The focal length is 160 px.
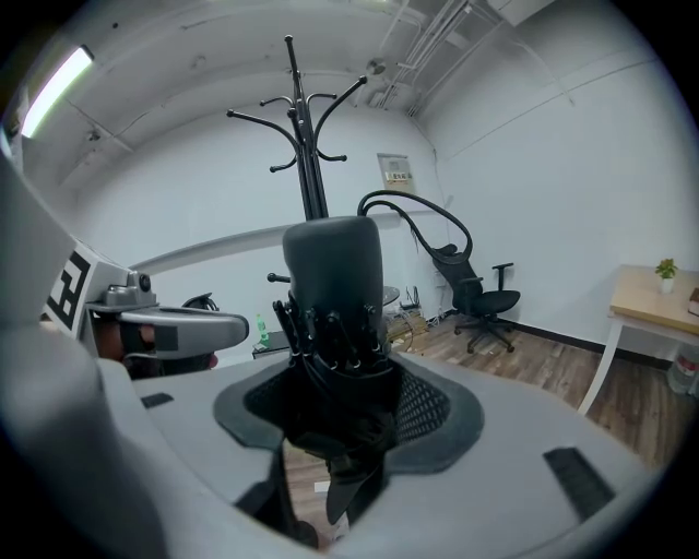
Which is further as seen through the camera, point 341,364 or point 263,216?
point 263,216

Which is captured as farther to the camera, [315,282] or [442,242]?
[442,242]

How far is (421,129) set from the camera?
1826 millimetres

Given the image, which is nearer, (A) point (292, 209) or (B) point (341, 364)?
(B) point (341, 364)

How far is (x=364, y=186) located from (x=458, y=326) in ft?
6.36

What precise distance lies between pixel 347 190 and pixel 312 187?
1425 millimetres

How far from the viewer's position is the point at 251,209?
1399 mm

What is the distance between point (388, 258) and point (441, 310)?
42.33 inches

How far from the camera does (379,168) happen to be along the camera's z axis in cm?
171.3

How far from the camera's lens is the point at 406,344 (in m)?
1.57

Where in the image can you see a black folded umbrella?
[347,489]

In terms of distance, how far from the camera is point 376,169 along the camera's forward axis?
1.70 meters

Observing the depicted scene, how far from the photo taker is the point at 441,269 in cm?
170.8

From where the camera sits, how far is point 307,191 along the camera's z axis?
376 millimetres

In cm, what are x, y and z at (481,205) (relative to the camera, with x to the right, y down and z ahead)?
(147.4, -77.1, 147.4)

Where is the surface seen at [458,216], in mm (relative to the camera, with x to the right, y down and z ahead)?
(1379, -734, 1803)

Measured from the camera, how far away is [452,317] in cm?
201.4

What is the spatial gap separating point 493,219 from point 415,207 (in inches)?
35.49
